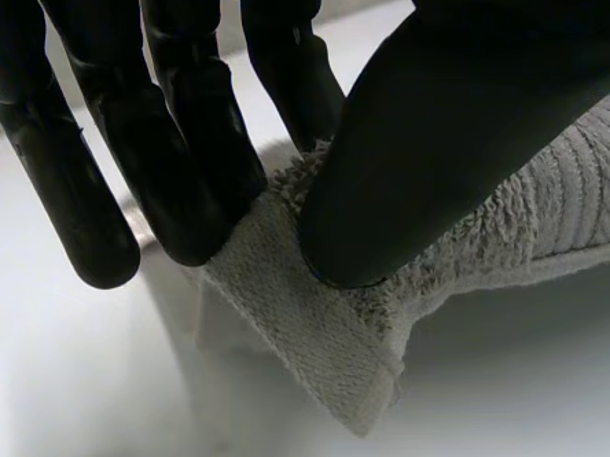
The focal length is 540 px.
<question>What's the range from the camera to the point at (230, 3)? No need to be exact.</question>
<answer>Approximately 29 in</answer>
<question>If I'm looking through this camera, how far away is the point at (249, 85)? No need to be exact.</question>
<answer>Approximately 25 in</answer>
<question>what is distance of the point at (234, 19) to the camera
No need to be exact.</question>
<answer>Approximately 30 in</answer>
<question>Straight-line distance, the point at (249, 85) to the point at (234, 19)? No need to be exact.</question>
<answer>Approximately 7 in</answer>
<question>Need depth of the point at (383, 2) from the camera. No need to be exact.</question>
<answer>Approximately 34 in</answer>
